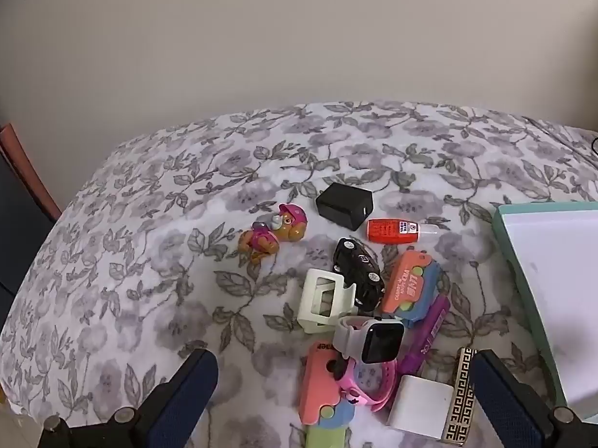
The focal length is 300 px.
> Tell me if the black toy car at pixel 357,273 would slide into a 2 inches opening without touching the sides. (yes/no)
Yes.
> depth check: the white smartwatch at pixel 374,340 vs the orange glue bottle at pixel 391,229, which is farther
The orange glue bottle.
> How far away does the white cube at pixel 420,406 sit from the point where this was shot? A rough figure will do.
About 8 inches.
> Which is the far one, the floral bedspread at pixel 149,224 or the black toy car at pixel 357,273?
The floral bedspread.
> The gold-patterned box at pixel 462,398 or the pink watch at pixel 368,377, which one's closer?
The gold-patterned box.
